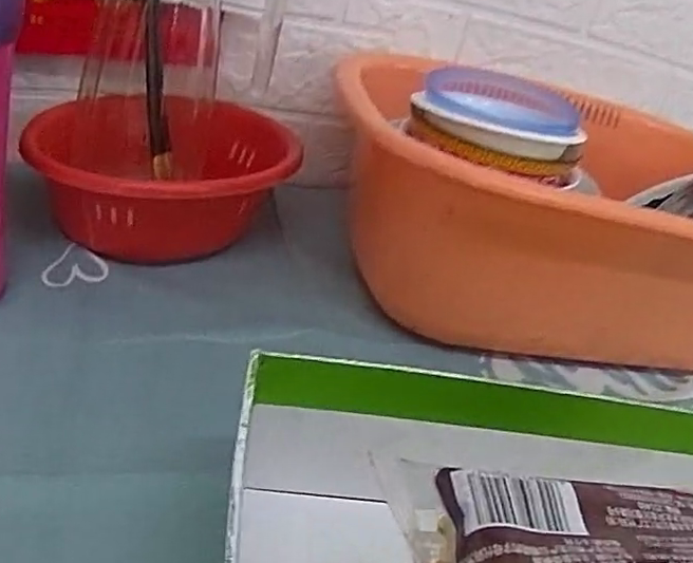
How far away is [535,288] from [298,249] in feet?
0.566

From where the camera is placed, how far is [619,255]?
39.0 centimetres

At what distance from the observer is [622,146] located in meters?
0.616

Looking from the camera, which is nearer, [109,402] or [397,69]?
[109,402]

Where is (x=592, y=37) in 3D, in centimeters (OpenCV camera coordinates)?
(18.6, -20.5, 59.9)

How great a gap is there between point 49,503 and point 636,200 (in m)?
0.457

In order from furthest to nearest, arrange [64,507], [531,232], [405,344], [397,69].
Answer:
1. [397,69]
2. [405,344]
3. [531,232]
4. [64,507]

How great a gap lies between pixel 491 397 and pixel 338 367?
6.1cm

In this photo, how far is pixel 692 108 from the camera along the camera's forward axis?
2.100ft

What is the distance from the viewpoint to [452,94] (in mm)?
456

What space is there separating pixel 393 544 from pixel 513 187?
6.65 inches

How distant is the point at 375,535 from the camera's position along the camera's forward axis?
0.304 meters

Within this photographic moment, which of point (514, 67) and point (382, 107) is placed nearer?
point (382, 107)

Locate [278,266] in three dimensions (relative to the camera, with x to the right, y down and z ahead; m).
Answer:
(-0.043, -0.010, 0.494)

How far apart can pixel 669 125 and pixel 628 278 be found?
0.276 metres

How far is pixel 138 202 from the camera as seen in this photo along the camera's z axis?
429 mm

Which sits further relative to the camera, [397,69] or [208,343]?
[397,69]

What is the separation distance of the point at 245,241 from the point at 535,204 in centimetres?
21.2

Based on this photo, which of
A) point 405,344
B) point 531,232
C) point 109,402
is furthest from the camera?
point 405,344

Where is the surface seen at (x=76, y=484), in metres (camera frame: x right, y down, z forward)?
(-0.114, 0.076, 0.303)

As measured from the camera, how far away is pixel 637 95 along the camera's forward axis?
2.066ft

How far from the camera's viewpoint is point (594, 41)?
0.599 metres

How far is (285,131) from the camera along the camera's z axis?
0.536 meters
